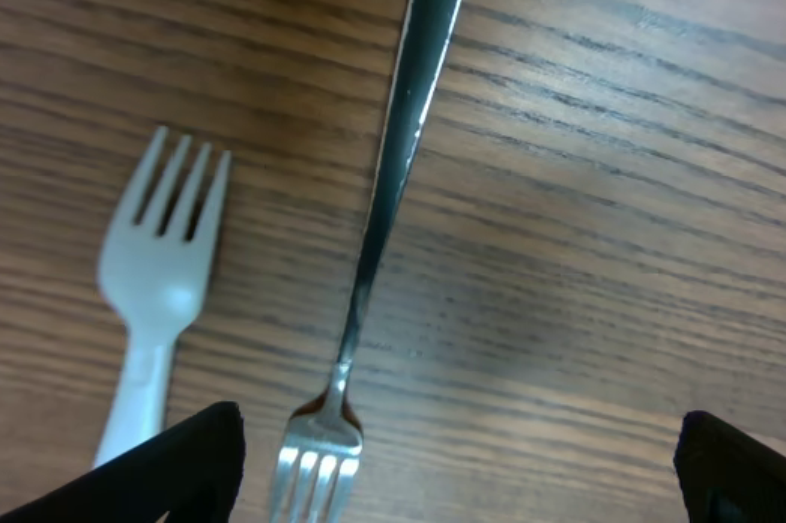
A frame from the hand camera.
**Question:** I need the metal fork at x=374, y=253 lined up with the gripper without moving the gripper. Should I move it left or right, as it appears in the image?
**Answer:** right

**Question:** In the frame, is the white plastic fork at x=158, y=289 left or right of the gripper jaws?
**Answer:** left

**Question:** Determine whether a 2 centimeters forward translation of the gripper leaves the fingertips short of the point level with the white plastic fork at x=158, y=289. (Y/N)
**Answer:** Y

**Question:** Does pushing the gripper 6 centimeters ahead make its fingertips overshoot the metal fork at x=374, y=253? (Y/N)
**Answer:** Y

